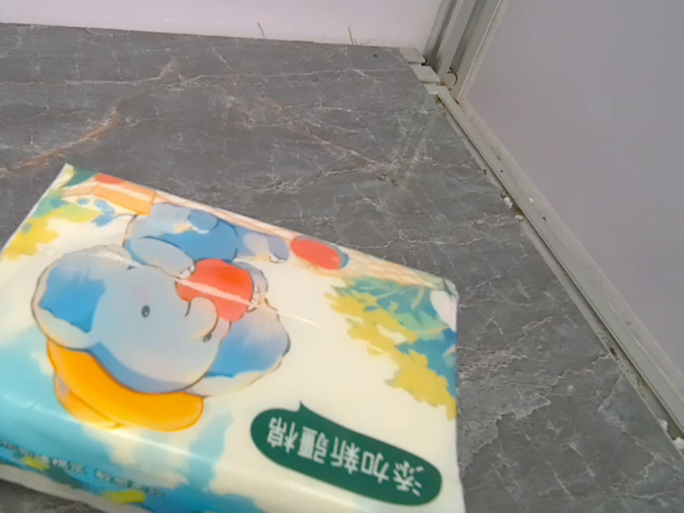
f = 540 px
> Which one's further back, the surface at (437, 443) or the surface at (357, 58)?
A) the surface at (437, 443) B) the surface at (357, 58)
B
> how far away is the surface at (11, 487) from the surface at (449, 347)
A) 3.1 in B) 1.7 in C) 5.6 in
C
> Work out which of the surface at (449, 347) and the surface at (275, 77) is closer to the camera.
A) the surface at (449, 347) B) the surface at (275, 77)
A
